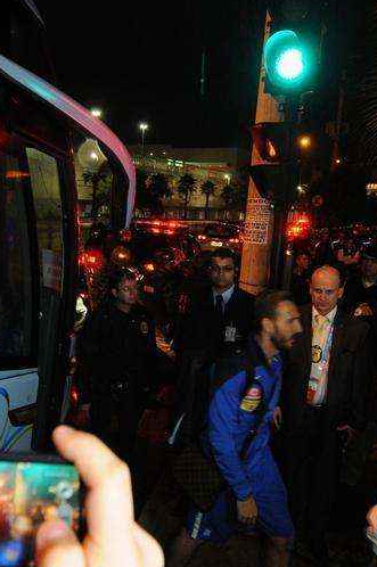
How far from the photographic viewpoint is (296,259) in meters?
11.7

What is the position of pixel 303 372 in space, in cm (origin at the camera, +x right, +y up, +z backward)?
(96, -74, -376)

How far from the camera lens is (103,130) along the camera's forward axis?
3245 millimetres

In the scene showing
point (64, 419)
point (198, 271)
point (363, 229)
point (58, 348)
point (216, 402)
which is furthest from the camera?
point (363, 229)

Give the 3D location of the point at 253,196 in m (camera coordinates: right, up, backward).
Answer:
(0.70, 0.96, -4.68)

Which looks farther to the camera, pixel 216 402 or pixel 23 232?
pixel 23 232

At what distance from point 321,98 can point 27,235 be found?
114 inches

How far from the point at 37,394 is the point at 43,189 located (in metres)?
1.72

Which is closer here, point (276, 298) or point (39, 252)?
point (276, 298)

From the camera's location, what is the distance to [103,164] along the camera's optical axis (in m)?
3.66

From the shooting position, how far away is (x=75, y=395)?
439cm

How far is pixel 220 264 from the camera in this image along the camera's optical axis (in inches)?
204

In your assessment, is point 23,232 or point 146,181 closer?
point 23,232

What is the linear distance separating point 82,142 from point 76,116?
758 millimetres

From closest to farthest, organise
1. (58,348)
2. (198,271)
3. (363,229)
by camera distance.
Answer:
(58,348) < (198,271) < (363,229)

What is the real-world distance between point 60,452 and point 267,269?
389cm

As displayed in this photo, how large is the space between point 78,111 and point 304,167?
2.50 metres

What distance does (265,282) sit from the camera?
15.4 ft

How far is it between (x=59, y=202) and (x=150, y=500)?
2.95m

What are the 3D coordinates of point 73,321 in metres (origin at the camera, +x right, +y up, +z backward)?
(-0.95, -0.30, -3.61)

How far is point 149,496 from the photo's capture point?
4.41m

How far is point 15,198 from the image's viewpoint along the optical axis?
10.9 feet

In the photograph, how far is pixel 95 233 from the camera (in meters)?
10.8
